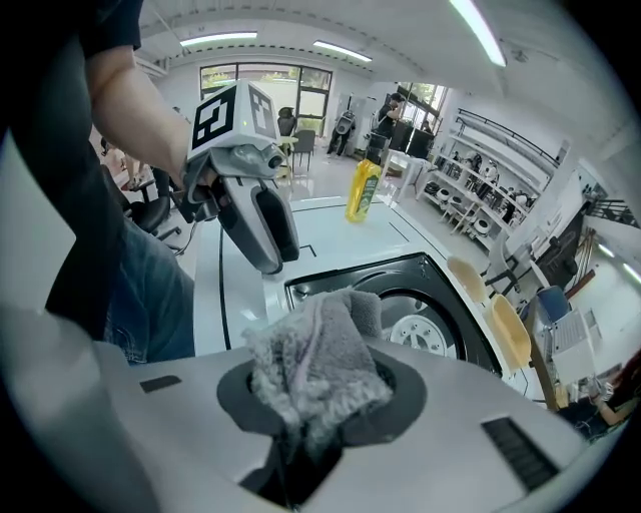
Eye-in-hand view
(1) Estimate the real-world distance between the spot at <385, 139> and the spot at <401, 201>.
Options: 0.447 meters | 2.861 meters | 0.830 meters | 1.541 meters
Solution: 2.861 meters
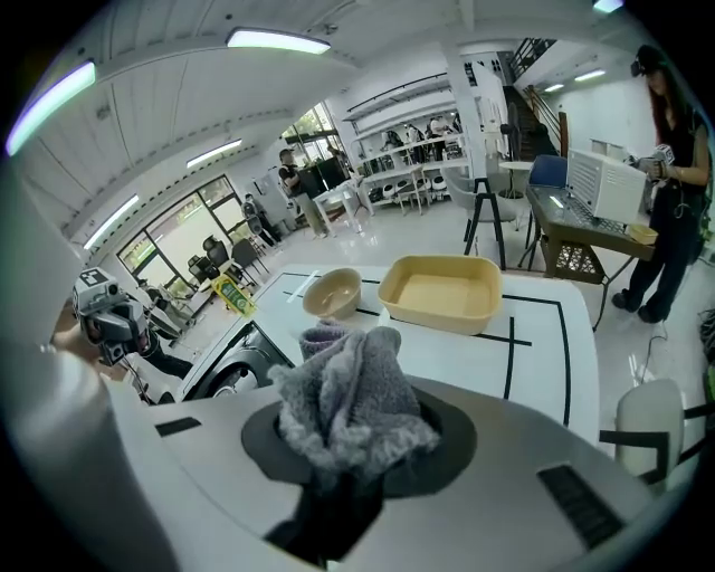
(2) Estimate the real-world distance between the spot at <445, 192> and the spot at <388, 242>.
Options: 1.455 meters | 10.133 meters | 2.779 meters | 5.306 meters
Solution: 1.455 meters
